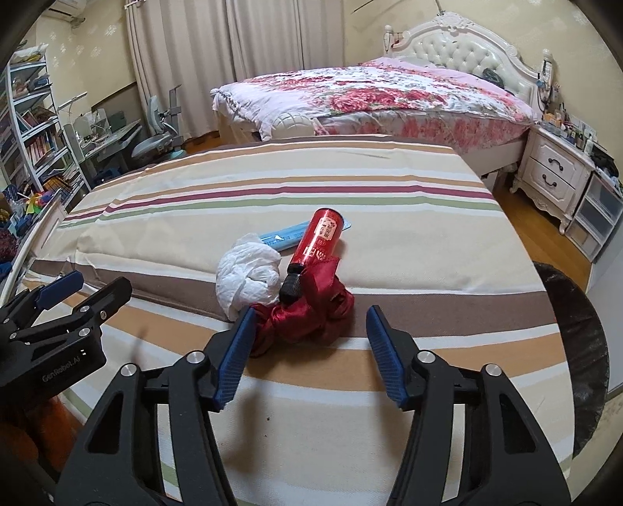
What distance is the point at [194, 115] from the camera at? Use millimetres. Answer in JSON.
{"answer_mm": 2114}
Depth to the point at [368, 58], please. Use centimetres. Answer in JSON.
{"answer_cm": 226.0}
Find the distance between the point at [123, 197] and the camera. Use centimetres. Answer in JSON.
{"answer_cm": 30.1}
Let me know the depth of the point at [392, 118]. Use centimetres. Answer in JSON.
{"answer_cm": 55.1}
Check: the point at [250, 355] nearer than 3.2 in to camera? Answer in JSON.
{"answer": false}
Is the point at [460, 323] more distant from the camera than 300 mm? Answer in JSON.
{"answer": false}
